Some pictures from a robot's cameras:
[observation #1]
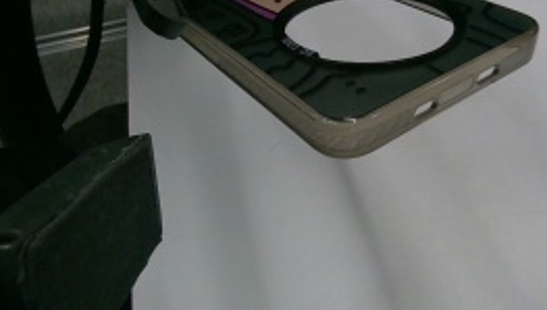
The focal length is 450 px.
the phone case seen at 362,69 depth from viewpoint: 11 centimeters
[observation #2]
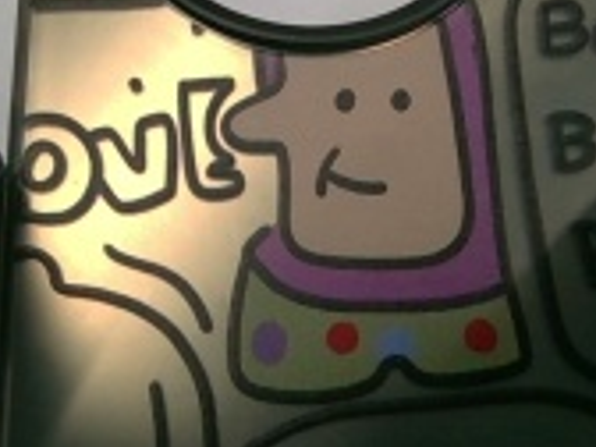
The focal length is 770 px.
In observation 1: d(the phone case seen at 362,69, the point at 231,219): 14 centimeters
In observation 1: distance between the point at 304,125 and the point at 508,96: 20 centimeters
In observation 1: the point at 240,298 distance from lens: 21 centimeters
